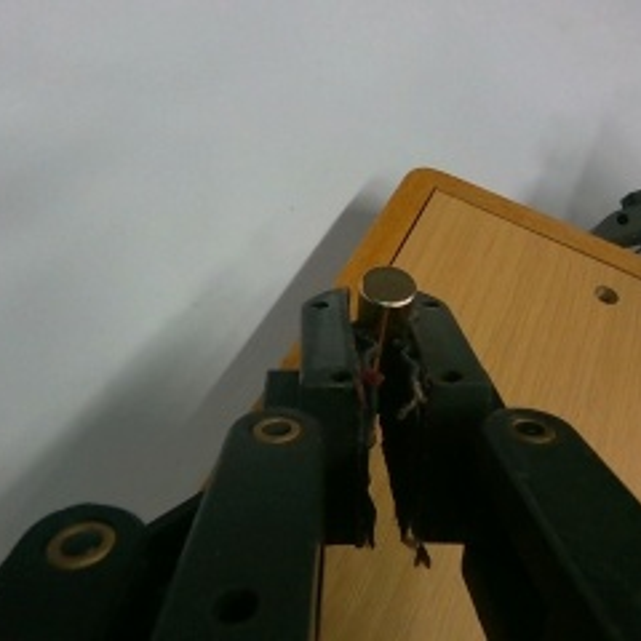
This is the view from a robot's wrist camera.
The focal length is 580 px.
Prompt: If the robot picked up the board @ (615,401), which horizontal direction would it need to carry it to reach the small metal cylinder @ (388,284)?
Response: left

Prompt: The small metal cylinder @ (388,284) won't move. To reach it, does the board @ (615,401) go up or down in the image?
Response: up

